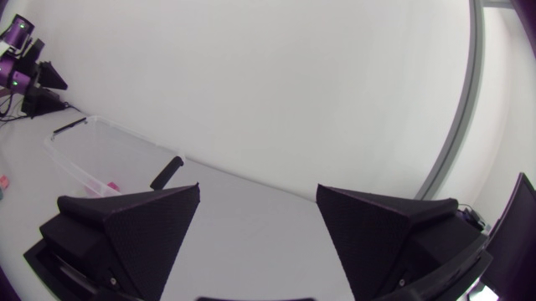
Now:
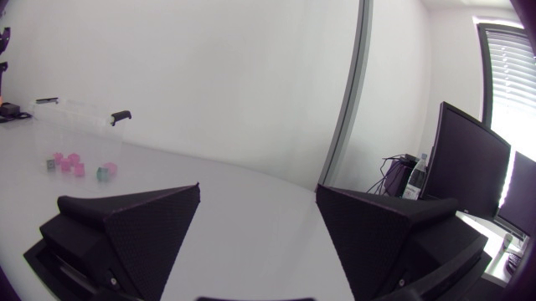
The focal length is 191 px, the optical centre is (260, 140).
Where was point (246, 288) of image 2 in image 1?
out of view
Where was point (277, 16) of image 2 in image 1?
[381, 22]
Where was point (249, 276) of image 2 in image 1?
out of view
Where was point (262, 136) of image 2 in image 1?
[343, 171]
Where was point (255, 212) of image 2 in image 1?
[319, 285]
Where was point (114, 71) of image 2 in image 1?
[167, 69]
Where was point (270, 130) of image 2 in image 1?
[353, 164]
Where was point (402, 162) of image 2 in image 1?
[466, 219]
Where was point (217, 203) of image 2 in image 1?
[281, 271]
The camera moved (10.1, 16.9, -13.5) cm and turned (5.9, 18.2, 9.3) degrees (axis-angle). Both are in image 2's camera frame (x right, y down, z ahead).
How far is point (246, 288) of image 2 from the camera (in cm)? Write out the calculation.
In image 1: out of view, so can't triangulate
Depth by eye ~ 22.8 cm
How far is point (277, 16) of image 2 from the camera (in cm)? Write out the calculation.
In image 1: (381, 22)
Lens distortion: too large to triangulate
Depth by eye ~ 74.0 cm
